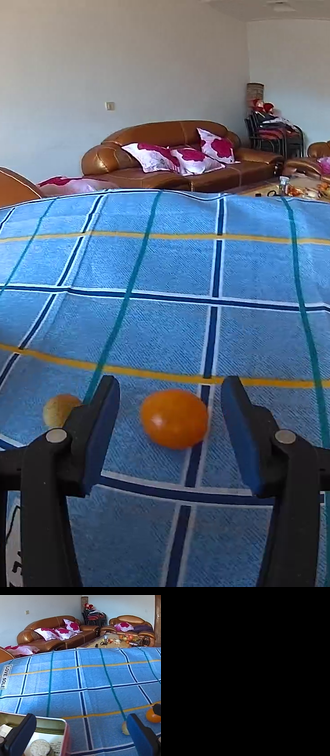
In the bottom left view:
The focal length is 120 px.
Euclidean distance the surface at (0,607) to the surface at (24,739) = 256.1 cm
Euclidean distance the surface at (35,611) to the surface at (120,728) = 297.6 cm
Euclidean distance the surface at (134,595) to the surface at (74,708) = 429.4 cm
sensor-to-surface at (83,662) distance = 35.6 cm
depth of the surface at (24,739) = 7.9 cm
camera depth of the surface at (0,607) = 166.5 cm
